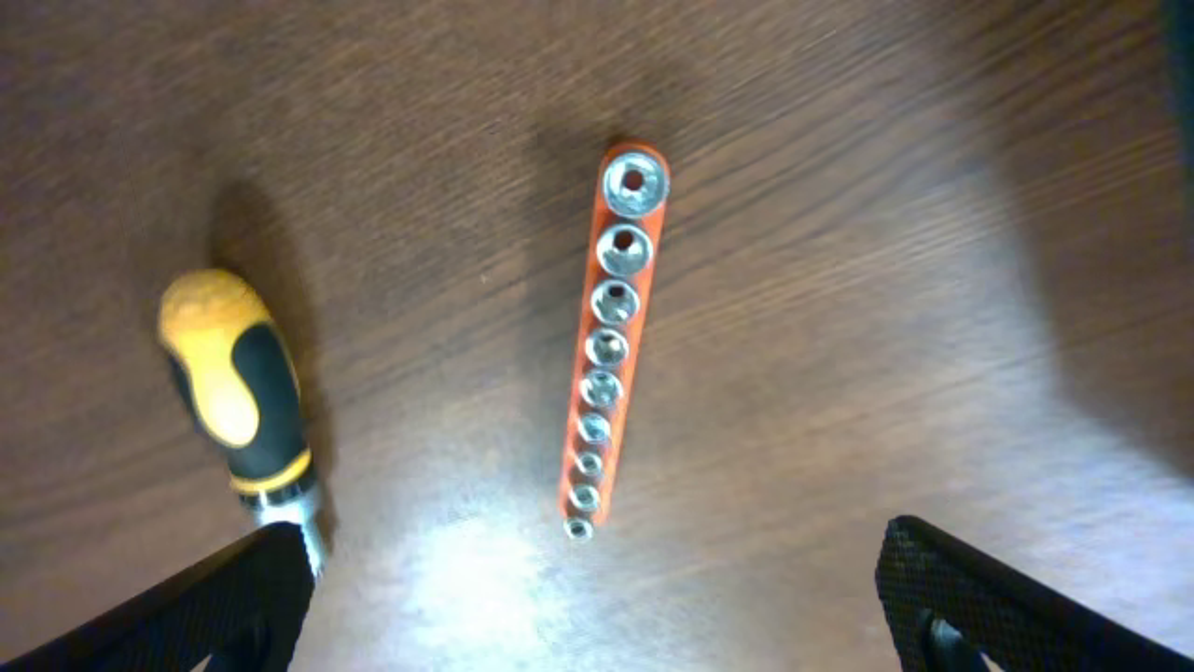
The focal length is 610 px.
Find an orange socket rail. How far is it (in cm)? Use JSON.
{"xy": [637, 174], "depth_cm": 14.6}
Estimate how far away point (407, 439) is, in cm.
20.3
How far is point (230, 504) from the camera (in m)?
0.220
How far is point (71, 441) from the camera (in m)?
0.214
